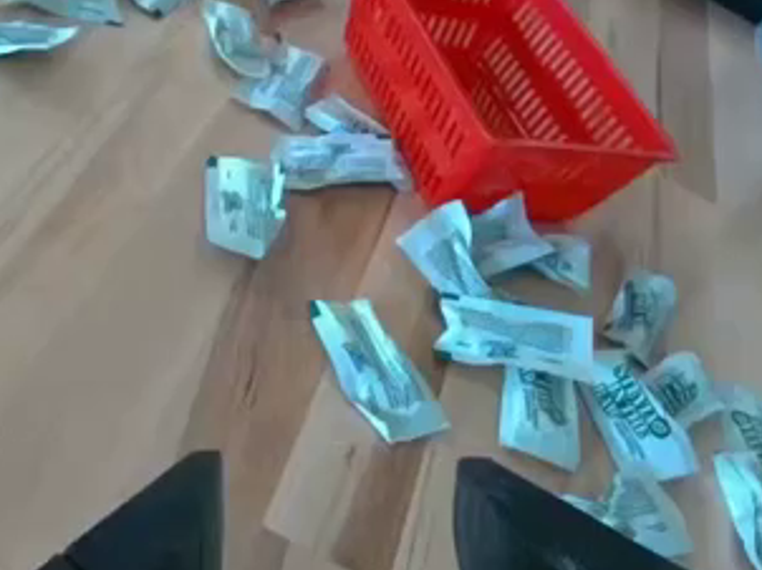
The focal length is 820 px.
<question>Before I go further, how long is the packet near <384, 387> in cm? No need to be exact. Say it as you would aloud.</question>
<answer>Six centimetres.</answer>
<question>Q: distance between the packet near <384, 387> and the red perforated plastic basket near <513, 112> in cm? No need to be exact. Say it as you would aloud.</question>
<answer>Twenty-two centimetres.</answer>
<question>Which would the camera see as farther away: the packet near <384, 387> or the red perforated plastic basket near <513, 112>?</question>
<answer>The red perforated plastic basket.</answer>
